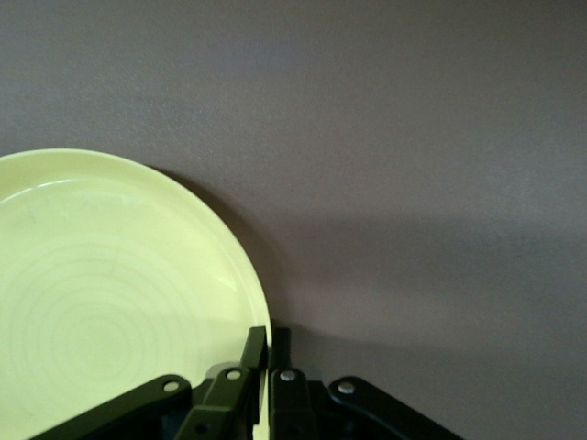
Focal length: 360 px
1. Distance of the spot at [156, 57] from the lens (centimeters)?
15.9cm
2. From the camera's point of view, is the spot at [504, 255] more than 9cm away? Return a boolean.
true
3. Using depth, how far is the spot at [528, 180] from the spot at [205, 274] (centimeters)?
14.8cm
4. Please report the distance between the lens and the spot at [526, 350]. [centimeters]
16.1cm
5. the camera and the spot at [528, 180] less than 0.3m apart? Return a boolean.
true
